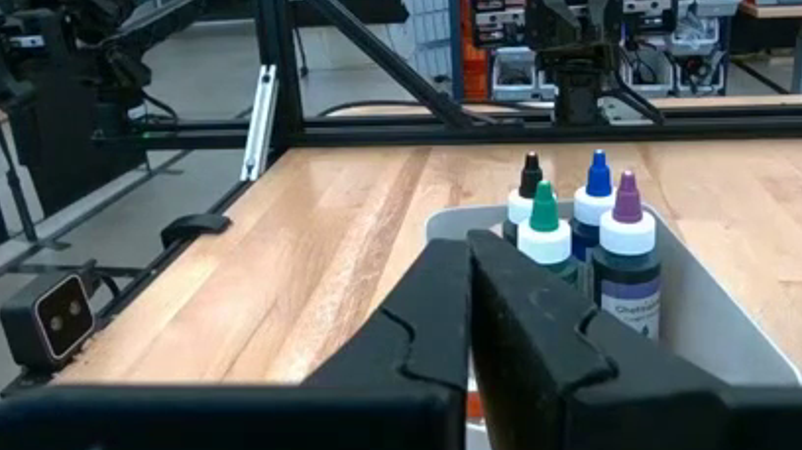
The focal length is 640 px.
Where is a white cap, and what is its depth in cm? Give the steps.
Position in the image: (551, 246)
Endpoints: (517, 241), (570, 244)
Span in the image = √((570 − 517)² + (244 − 241)²) = 53 px
Actual span ≈ 2.7 cm
Depth = focal length × actual span / span in the image = 640 × 2.7 / 53 = 32.6 cm
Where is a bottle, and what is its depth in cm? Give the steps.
Position in the image: (626, 266)
Endpoints: (594, 255), (653, 255)
Span in the image = 653 − 594 = 59 px
Actual span ≈ 2.9 cm
Depth = focal length × actual span / span in the image = 640 × 2.9 / 59 = 31.5 cm
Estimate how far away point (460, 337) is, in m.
0.068
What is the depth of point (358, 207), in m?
0.622
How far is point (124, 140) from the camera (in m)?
0.848
